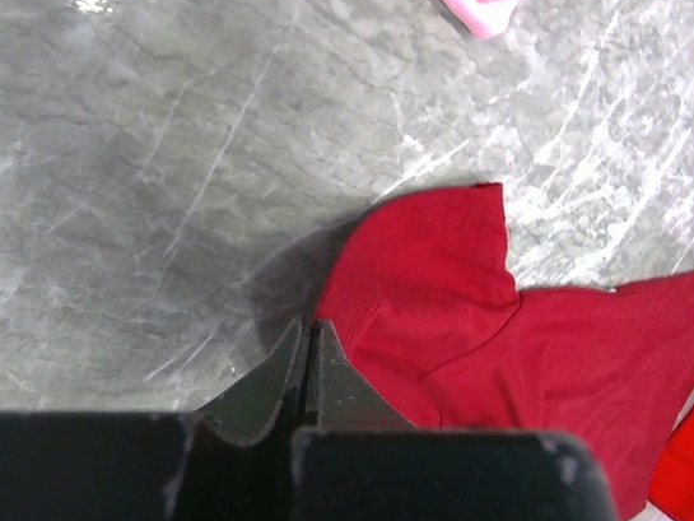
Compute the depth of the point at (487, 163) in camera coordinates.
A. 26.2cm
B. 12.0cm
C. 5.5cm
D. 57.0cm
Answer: A
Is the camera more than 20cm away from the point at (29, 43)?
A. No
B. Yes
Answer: A
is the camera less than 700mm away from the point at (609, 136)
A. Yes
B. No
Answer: A
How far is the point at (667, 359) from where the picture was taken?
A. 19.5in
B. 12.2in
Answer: A
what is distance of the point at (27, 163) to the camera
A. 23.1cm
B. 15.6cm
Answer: B
